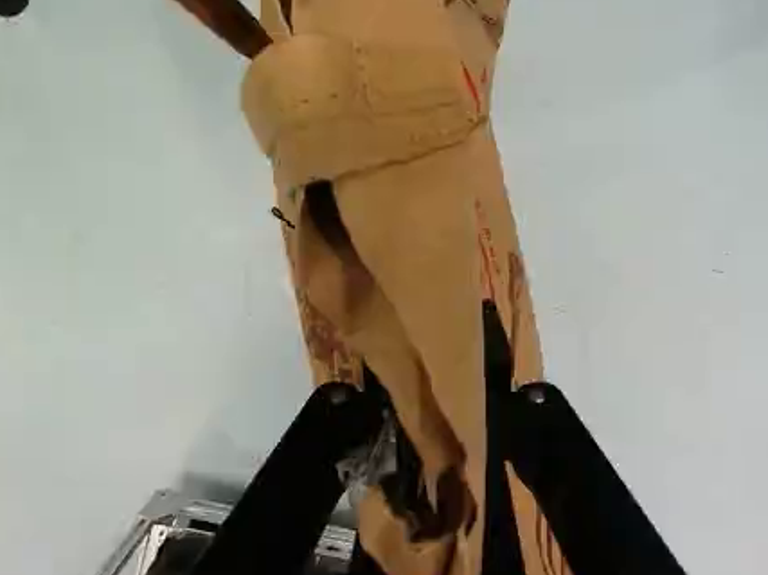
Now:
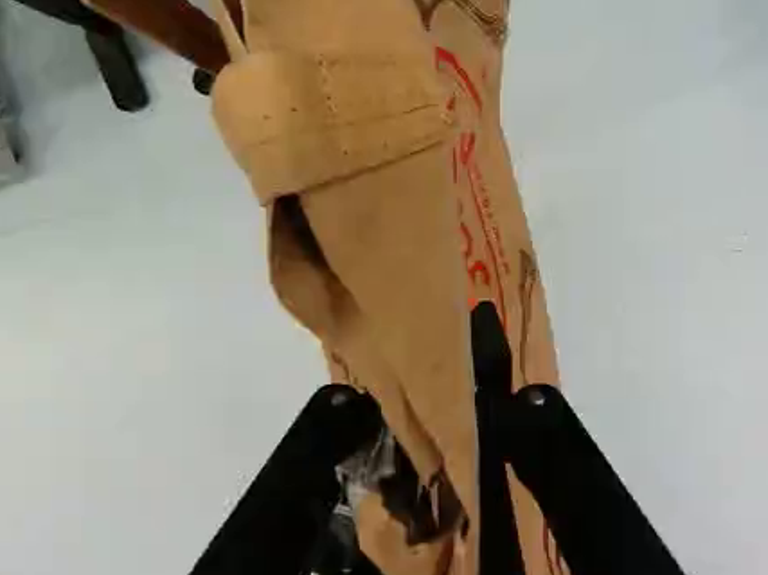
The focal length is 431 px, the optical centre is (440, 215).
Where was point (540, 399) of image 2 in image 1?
on the gripper
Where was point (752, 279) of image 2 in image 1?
[732, 306]
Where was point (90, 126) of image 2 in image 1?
out of view
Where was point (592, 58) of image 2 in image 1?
[564, 17]
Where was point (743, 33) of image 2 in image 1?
[743, 6]
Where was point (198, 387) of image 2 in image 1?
out of view
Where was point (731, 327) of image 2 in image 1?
[704, 364]
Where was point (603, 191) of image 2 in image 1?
[568, 192]
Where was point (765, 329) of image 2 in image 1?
[741, 366]
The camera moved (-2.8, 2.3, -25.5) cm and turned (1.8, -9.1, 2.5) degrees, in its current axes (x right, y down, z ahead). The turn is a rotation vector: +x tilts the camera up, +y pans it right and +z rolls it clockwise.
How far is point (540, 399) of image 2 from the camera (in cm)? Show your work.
Same point in image 1: it moves with the camera, so can't triangulate
Depth ≈ 12.1 cm
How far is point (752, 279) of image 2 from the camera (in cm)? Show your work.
Same point in image 1: (732, 306)
Lens distortion: small
Without the rotation = (732, 306) rotated by (-1.8, 9.1, -2.5) degrees = (853, 317)
Shift in x = 853 − 752 = 101 px
Pixels from centre = 853 − 440 = 413 px
Depth = (focal length × move right − pixels from centre × move ahead) ÷ shift = (431 × (-2.8) − 413 × (-25.5)) ÷ 101 = (-1206.8 − (-10531.5)) ÷ 101 = 9324.7 ÷ 101 = 92.3 cm
